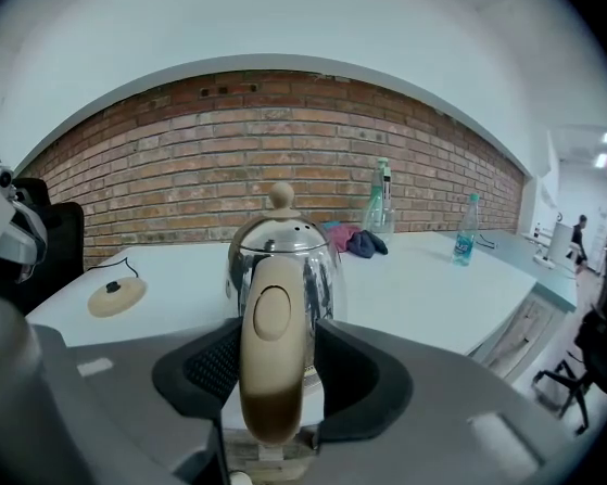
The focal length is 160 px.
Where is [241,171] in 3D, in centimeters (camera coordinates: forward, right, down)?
(57.7, -23.6, -27.5)

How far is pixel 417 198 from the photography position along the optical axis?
0.779 meters

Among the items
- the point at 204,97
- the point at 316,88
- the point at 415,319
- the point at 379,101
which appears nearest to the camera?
the point at 415,319

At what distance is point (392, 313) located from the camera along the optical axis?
287mm

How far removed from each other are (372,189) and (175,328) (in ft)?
2.251

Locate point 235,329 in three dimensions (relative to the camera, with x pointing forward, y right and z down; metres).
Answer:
(0.077, -0.035, 0.047)

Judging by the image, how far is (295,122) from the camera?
559 mm

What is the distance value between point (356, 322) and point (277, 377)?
9.56 inches

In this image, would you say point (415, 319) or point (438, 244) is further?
point (438, 244)

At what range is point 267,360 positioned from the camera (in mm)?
65

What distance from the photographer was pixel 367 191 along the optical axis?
70.9cm

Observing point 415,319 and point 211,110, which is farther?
point 211,110

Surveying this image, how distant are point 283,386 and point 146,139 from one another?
0.895 meters

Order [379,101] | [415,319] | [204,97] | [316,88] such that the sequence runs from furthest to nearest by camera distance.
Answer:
[379,101], [316,88], [204,97], [415,319]

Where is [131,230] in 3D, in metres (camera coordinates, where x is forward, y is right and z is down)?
(0.530, -0.792, -0.051)

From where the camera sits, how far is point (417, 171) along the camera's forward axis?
734 millimetres

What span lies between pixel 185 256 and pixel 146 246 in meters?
0.301

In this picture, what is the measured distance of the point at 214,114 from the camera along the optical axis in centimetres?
48.1

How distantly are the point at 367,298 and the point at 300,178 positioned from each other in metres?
0.503

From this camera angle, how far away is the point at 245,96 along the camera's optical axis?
1.586 ft

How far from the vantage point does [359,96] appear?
56.5 cm

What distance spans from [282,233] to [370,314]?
25.6cm
